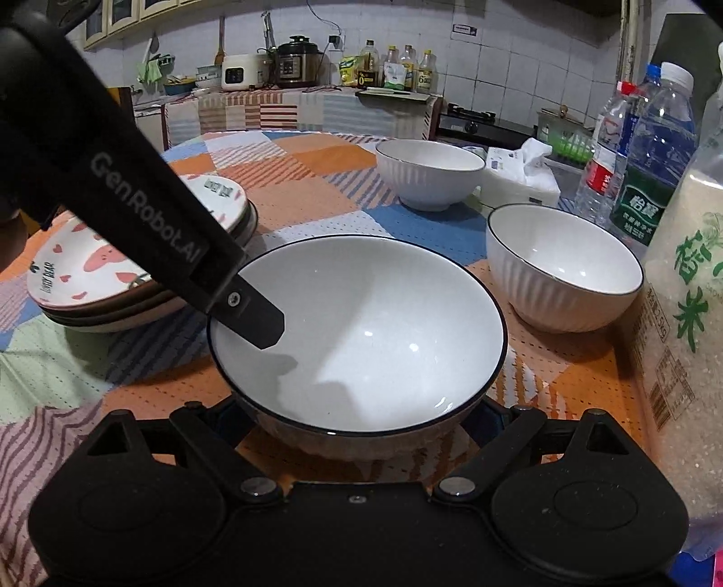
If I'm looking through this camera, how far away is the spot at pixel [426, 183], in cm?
29.7 centimeters
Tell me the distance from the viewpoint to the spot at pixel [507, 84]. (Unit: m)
1.254 meters
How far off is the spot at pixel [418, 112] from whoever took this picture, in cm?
112.3 centimeters
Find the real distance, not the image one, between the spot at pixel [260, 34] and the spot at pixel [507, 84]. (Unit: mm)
1341 millimeters
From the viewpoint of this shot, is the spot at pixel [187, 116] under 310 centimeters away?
yes
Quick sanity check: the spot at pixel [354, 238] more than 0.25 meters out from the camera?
no
